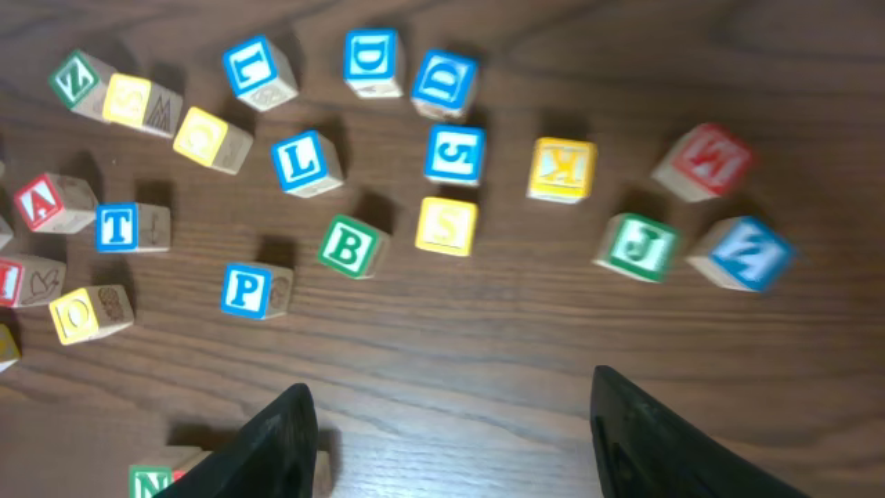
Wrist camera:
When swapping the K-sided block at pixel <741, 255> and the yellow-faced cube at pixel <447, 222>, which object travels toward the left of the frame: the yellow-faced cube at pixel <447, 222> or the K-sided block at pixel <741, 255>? The K-sided block.
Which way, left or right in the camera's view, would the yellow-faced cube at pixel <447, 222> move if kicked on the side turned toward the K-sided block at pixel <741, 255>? Left.
